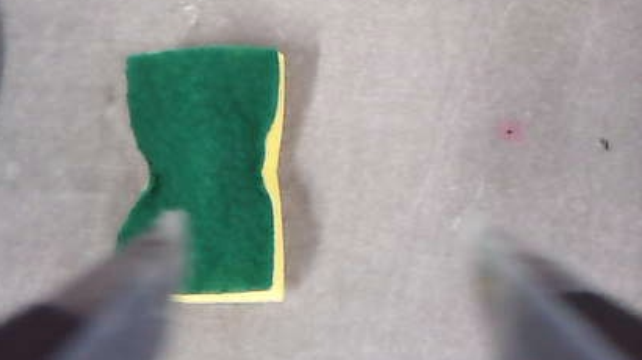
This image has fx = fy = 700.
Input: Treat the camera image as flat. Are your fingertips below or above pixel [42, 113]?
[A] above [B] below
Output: B
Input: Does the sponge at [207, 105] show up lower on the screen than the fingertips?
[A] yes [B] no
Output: B
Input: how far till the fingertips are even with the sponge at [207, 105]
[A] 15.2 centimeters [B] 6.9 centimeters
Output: A
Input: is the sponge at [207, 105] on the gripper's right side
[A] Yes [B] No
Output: B
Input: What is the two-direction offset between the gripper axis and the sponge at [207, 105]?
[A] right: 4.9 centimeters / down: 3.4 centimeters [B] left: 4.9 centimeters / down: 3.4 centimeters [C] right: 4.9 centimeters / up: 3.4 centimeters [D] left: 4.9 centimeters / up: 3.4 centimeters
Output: B
